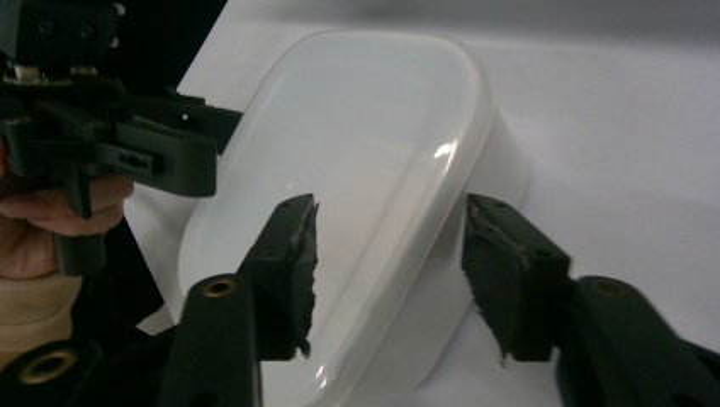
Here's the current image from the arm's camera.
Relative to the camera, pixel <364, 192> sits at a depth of 110 mm.
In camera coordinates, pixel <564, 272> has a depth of 68 mm.
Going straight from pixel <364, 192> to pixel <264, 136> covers 64 mm.
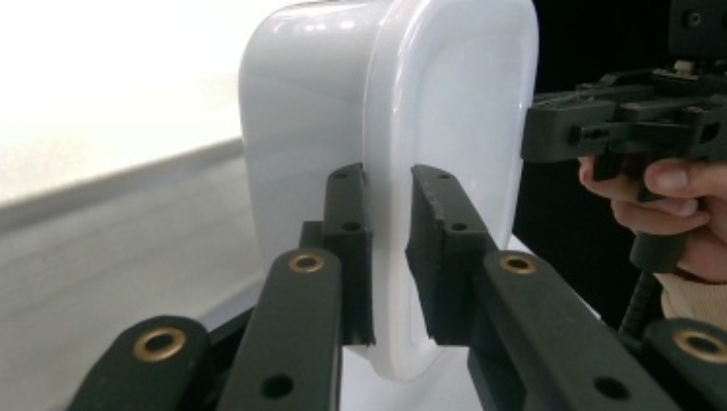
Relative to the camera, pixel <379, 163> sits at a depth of 125 mm.
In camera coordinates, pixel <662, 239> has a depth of 246 mm.
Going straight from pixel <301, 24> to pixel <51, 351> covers 256 mm.
